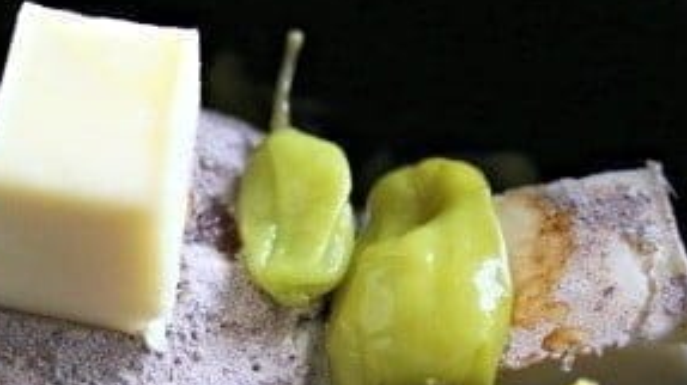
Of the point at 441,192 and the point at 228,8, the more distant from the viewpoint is the point at 228,8.
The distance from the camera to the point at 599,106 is 45.8 cm.
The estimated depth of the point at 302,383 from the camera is 41.1 cm.
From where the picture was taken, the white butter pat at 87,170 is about 38.0 cm away.
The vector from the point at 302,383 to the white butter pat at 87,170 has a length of 5.7 cm.
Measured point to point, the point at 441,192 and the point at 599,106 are 5.2 cm apart.
